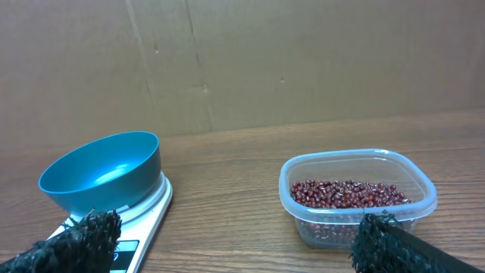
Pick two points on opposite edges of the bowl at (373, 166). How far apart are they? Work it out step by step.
Physical size: about 15.2 cm
Opposite edges: (283, 205), (435, 190)
Size in pixels = sqrt((435 - 283)^2 + (205 - 190)^2) = 153 px
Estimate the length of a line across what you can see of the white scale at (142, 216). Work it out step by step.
Physical size: about 5.7 cm
Opposite edges: (119, 214), (155, 231)
Size in pixels = sqrt((155 - 119)^2 + (231 - 214)^2) = 40 px
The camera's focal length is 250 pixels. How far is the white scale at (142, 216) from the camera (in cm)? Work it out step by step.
Depth = focal length * physical size / size in pixels = 250 * 5.7 / 40 = 35.6 cm
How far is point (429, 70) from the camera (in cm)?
53.1
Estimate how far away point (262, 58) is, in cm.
56.6
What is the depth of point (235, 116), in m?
0.632
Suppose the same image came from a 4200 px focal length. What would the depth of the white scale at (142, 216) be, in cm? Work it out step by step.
Depth = focal length * physical size / size in pixels = 4200 * 5.7 / 40 = 598.5 cm
